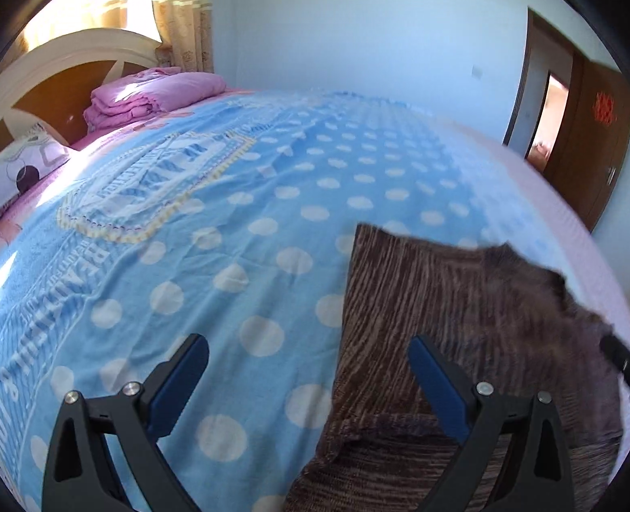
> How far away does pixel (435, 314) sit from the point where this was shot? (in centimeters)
15.1 centimeters.
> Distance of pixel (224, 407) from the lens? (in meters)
0.112 meters.
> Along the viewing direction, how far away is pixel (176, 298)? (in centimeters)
15.5 centimeters.
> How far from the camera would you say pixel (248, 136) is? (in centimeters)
38.1 centimeters.
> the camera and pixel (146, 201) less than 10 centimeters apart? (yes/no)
No.
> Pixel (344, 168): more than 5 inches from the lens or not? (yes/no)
Yes.
